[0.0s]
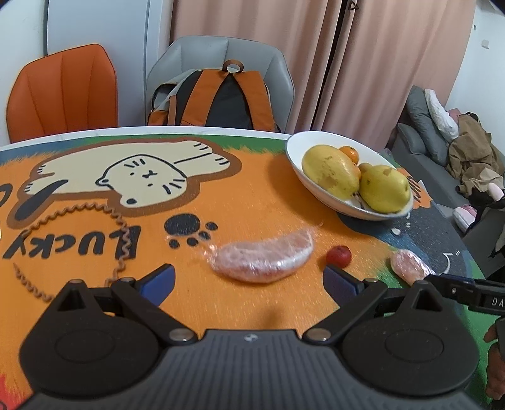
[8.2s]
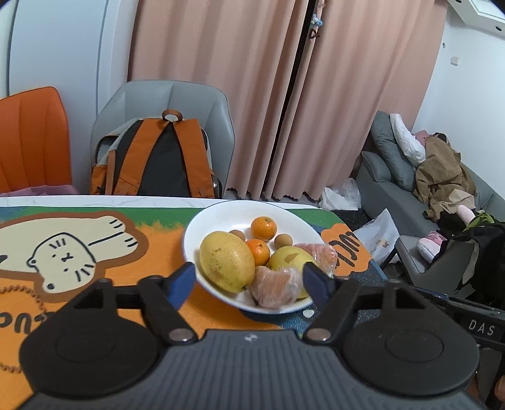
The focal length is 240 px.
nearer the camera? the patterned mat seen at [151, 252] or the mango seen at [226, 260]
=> mango
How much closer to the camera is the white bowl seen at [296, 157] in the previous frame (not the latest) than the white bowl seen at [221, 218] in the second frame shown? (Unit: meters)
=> 0.050
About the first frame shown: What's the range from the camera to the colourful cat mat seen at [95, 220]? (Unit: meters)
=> 0.212
